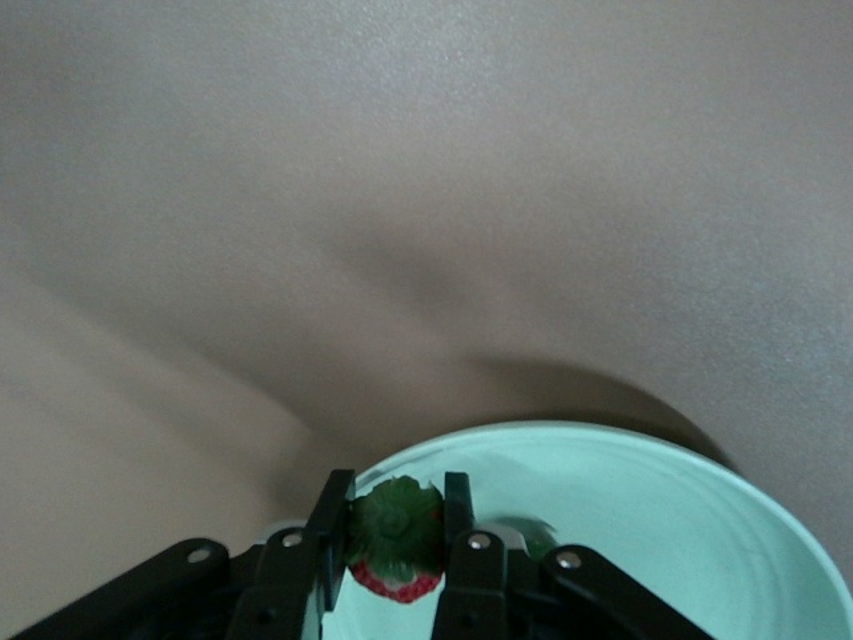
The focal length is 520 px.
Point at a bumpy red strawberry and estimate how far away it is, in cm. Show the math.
Pixel: (395, 550)
Endpoints: (395, 479), (395, 600)
Apparent size = 600 − 479 = 121 px
True size ≈ 3.0 cm
Depth = focal length × true size / apparent size = 520 × 3.0 / 121 = 12.9 cm
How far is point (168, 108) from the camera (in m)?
0.16
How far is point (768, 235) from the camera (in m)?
0.15
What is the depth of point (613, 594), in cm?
9.9
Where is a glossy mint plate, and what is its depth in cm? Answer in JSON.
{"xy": [691, 530], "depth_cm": 18.0}
